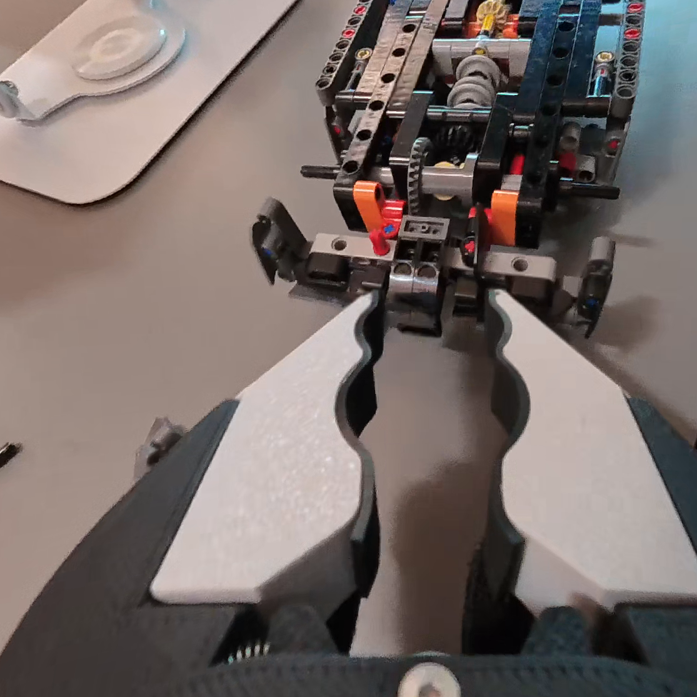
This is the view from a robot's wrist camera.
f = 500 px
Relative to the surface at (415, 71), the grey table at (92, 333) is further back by 6 centimetres.
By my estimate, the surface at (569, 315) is 17 centimetres from the camera.
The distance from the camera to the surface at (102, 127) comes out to 33 centimetres.
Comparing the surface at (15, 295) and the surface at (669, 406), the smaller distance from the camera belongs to the surface at (669, 406).
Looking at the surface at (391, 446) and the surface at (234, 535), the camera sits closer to the surface at (234, 535).
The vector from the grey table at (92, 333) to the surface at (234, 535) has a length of 21 centimetres.
